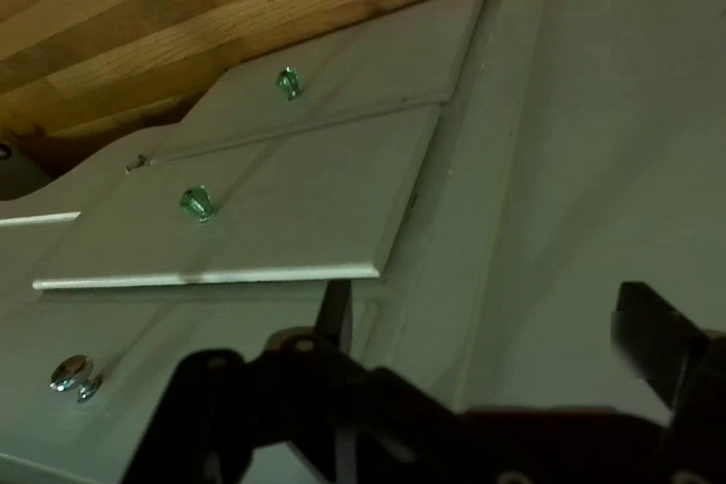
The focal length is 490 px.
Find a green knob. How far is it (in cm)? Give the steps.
Position in the image: (197, 206)
Endpoints: (188, 188), (207, 220)
Size in pixels = sqrt((207 - 188)**2 + (220 - 188)**2) = 37 px
Real size ~ 3.5 cm
Depth = focal length * real size / size in pixels = 490 * 3.5 / 37 = 46.4 cm
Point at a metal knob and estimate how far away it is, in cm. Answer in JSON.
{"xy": [69, 377], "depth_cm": 37.0}
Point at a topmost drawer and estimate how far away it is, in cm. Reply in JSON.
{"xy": [376, 68], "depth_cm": 58.1}
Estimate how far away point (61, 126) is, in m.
1.16
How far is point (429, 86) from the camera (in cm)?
49.3
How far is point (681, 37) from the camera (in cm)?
38.8
